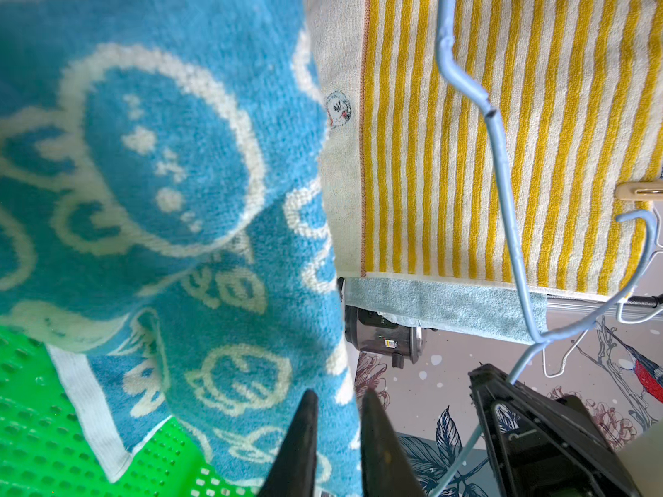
Estimate from the photo: is the striped towel at <577, 68> within 70 cm of the gripper's fingertips in a straight line? Format: JSON
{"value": true}
to avoid bumping into the green basket at <15, 449>, should the gripper go left or right? Format: JSON
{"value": "right"}
If the striped towel at <577, 68> were picked up and set down at the light-blue towel at <88, 174>, which way would it have moved across the image: left or right? Format: JSON
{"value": "left"}
To get the green basket at <15, 449> to the light-blue towel at <88, 174>, which way does it have to go in the frame: down or up? Format: JSON
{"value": "up"}
Quick one: is the green basket at <15, 449> closer to the lens than the light-blue towel at <88, 174>, or farther? Format: JSON
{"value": "farther"}
